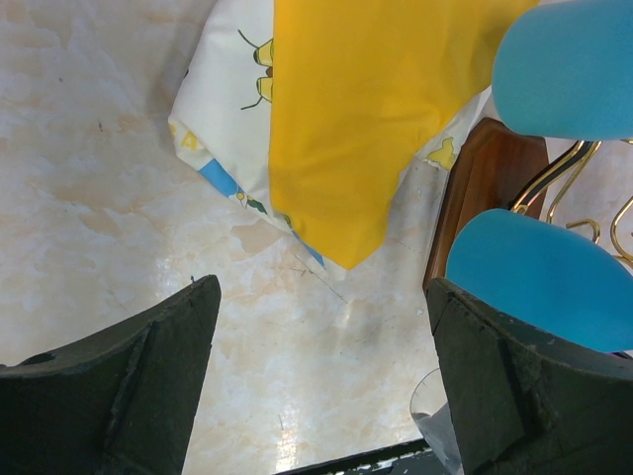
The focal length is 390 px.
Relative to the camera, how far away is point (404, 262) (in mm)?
389

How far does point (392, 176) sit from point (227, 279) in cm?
15.6

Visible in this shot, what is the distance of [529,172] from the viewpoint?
0.408 m

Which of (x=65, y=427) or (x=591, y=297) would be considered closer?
(x=65, y=427)

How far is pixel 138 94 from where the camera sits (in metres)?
0.262

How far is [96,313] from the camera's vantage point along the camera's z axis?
0.927 ft

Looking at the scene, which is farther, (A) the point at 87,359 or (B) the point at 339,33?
(B) the point at 339,33

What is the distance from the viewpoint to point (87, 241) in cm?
27.0

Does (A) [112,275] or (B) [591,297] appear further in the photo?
(A) [112,275]

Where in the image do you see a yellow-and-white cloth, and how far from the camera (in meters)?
(356, 130), 0.290 meters

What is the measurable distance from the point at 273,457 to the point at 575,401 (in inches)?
14.90

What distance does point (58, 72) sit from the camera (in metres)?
0.241

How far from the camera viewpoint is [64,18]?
0.777 feet

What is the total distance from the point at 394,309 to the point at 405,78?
0.724 feet

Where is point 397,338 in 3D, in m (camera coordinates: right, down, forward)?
(0.080, 0.106, 0.407)

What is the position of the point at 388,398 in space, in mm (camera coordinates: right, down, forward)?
(73, 175, 421)

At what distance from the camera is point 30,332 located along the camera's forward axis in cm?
26.8

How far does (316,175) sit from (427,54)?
12.4cm
